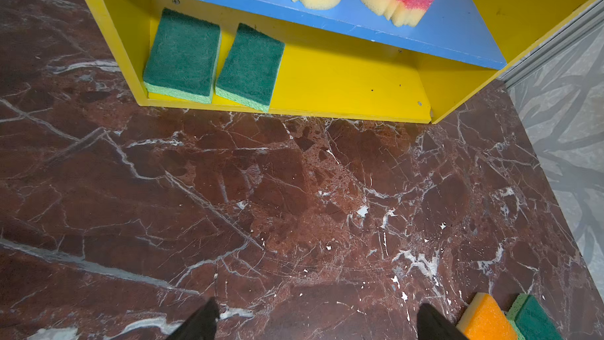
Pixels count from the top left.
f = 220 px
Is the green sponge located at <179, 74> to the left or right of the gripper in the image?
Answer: left
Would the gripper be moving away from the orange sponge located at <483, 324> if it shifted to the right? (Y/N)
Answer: N
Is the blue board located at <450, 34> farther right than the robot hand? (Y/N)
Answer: Y
